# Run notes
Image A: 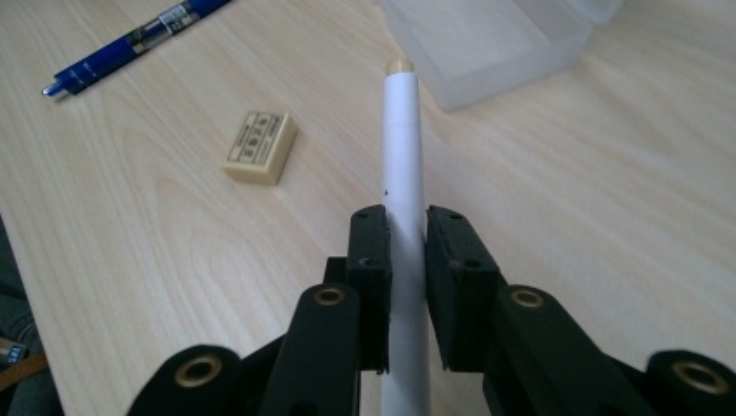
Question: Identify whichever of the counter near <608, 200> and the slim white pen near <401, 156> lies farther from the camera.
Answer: the counter

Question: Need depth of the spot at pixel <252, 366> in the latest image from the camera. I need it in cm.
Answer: 6.1 cm

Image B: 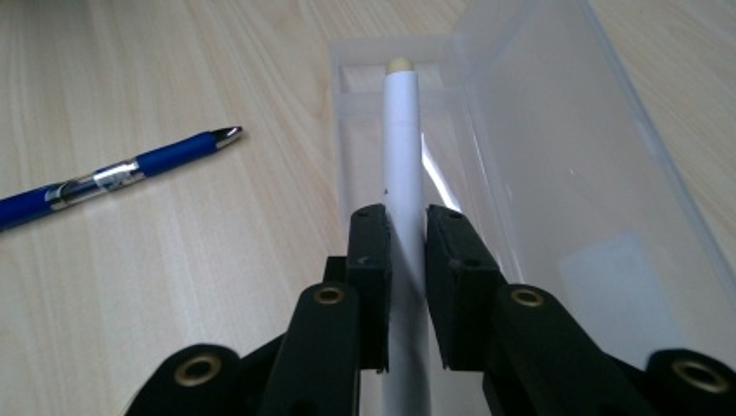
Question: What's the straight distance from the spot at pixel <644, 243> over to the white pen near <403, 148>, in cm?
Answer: 8.0 cm

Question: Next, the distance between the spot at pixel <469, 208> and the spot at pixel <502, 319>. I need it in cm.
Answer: 13.7 cm

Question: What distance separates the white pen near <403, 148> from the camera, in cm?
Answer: 9.7 cm

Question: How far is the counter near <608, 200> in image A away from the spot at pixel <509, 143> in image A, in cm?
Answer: 4.4 cm

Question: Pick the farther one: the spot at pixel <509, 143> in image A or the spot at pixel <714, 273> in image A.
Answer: the spot at pixel <509, 143> in image A

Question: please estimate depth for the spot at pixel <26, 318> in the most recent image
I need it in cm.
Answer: 16.6 cm

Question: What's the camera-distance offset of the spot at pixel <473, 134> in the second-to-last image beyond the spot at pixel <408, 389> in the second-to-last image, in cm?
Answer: 8.5 cm

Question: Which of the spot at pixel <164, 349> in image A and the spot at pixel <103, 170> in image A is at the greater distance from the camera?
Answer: the spot at pixel <103, 170> in image A

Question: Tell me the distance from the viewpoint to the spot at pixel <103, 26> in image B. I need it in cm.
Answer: 24.6 cm

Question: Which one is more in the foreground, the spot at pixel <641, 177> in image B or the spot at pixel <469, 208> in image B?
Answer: the spot at pixel <641, 177> in image B

